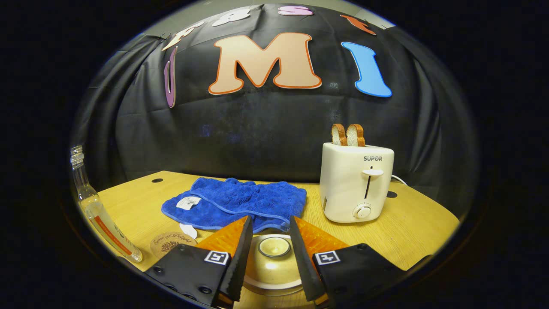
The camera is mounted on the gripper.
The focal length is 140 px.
Tell me which of the lid knob at (x=273, y=246) and the white toaster at (x=356, y=184) sits nearer to the lens.
A) the white toaster
B) the lid knob
B) the lid knob
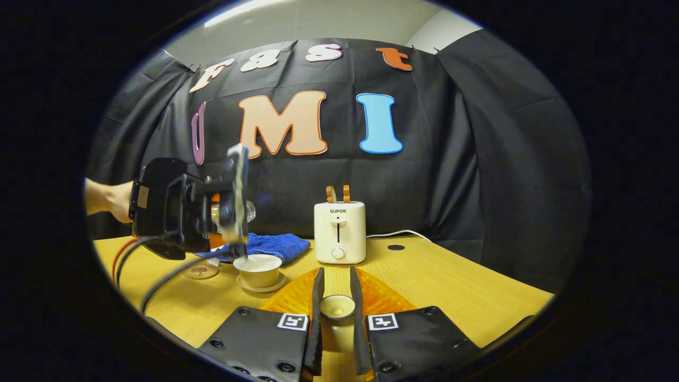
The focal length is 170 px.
Tell me which of pixel (x=340, y=162) and the toaster at (x=339, y=230) sits nearer to the lens.
A) the toaster at (x=339, y=230)
B) pixel (x=340, y=162)
A) the toaster at (x=339, y=230)
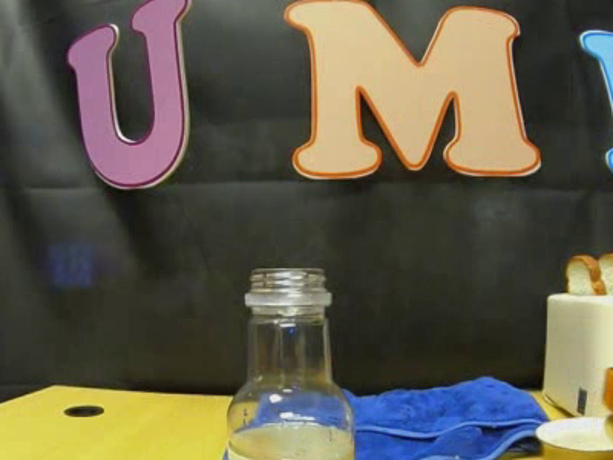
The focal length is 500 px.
Tell me which of pixel (x=523, y=422) and pixel (x=213, y=97) sits nearer to the lens.
A) pixel (x=523, y=422)
B) pixel (x=213, y=97)
A) pixel (x=523, y=422)
